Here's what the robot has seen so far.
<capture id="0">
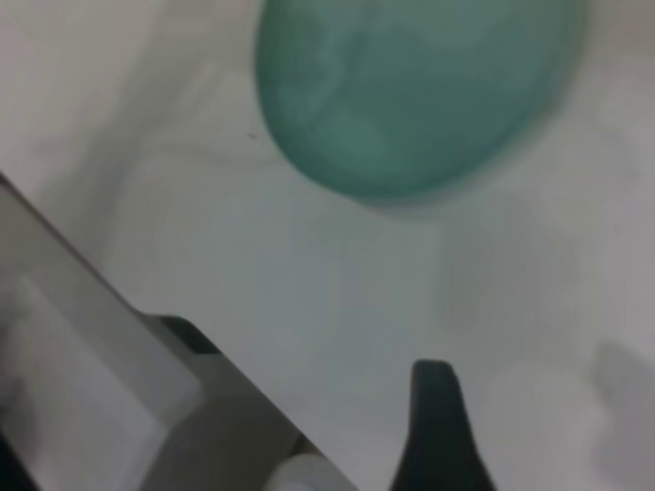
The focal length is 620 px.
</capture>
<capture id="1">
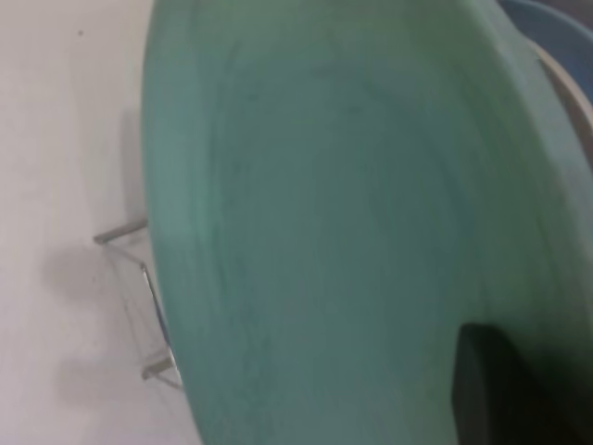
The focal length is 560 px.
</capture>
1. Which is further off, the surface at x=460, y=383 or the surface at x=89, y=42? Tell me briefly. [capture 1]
The more distant is the surface at x=89, y=42.
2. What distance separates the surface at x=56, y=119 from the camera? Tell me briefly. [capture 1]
I'd say 331 mm.
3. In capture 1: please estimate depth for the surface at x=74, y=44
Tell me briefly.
Estimated at 337 mm.
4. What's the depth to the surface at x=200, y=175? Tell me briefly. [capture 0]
Maybe 452 mm.
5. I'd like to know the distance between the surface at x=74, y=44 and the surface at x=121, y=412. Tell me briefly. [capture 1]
Around 220 mm.
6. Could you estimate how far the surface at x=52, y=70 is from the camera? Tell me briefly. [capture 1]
Close to 332 mm.
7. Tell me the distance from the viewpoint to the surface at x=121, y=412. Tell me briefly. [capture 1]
Estimated at 339 mm.
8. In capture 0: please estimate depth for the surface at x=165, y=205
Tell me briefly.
467 mm or so.
